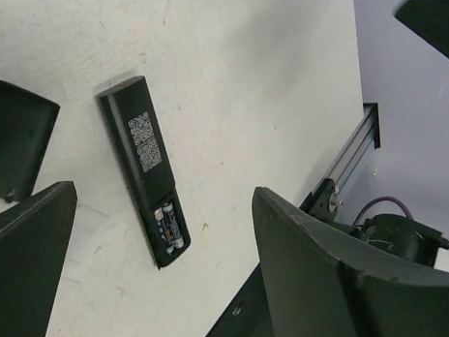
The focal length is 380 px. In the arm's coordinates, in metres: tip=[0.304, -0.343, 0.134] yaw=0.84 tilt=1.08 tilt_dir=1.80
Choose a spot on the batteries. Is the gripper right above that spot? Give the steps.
Batteries: pixel (170, 228)
Spot straight below the gripper: (35, 168)
Error right in the image ≈ 0.112 m
Error up in the image ≈ -0.058 m
Image right, in the arm's axes = (cos(yaw), sin(yaw)) = (cos(0.84), sin(0.84)) = (0.667, 0.745)
Image up, in the arm's axes = (-sin(yaw), cos(yaw)) = (-0.745, 0.667)
Move = error right × image right + error up × image up = 0.112 × (0.667, 0.745) + (-0.058) × (-0.745, 0.667) = (0.118, 0.045) m
Goal = tip + move = (0.304, -0.343) + (0.118, 0.045) = (0.422, -0.298) m
Length of the move = √(0.118² + 0.045²) = 0.126 m
Lined up (within 0.02 m)? 0.126 ≥ 0.02, so no
